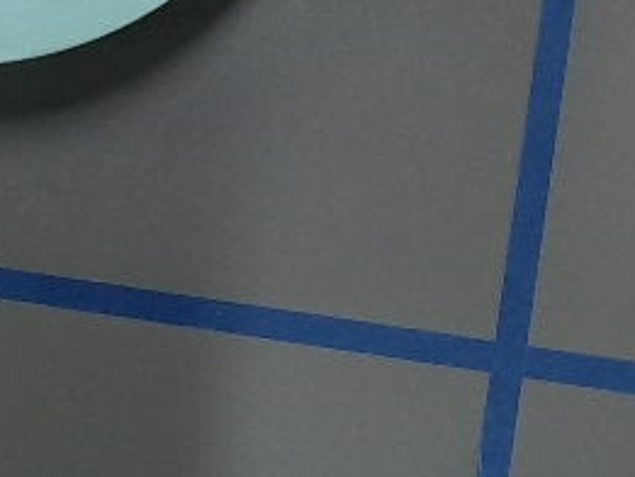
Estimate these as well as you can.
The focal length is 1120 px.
The estimated depth of point column 412, row 212 from the camera is 37 cm.
Point column 358, row 159 lies at roughly 36 cm from the camera.
Point column 446, row 242 and point column 358, row 159 are 4 cm apart.
Measured from the camera, point column 130, row 363 is 36 cm away.
The distance from the camera to point column 448, row 315 comes out to 37 cm.
As the crow flies, point column 130, row 363 to point column 412, row 212 is 10 cm.
